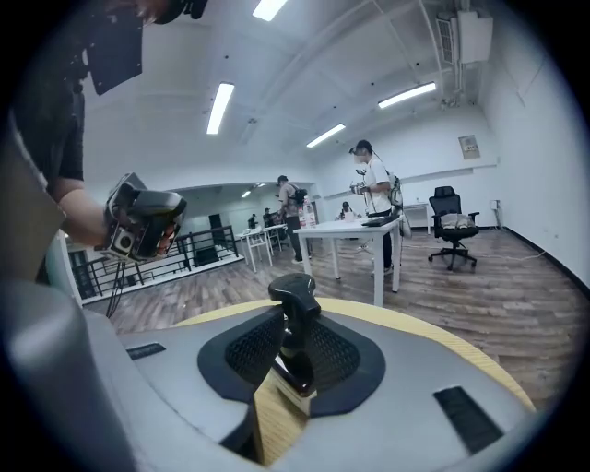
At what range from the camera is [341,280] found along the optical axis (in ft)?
6.696

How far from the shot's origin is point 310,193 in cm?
676.5

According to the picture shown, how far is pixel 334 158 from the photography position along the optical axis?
542.5cm

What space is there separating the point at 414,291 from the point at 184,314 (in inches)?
125.54

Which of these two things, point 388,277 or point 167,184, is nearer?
point 388,277

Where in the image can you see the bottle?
(297, 351)

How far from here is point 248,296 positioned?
2.104 metres

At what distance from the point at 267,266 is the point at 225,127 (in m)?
4.381

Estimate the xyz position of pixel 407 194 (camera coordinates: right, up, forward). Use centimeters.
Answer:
(375.7, 137.2, 384.3)

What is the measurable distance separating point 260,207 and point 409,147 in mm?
6928

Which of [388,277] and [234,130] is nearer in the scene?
[388,277]

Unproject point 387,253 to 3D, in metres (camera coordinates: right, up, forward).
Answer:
(1.310, -0.240, 1.752)

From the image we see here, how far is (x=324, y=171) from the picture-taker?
5.981 m

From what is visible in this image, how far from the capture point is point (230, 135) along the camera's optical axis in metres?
3.887

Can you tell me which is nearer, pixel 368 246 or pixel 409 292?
pixel 409 292

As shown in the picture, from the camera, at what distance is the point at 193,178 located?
3.563 m

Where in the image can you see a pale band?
(293, 394)

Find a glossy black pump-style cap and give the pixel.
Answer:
[293,290]

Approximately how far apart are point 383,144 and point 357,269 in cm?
455.5

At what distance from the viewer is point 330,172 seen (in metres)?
5.793
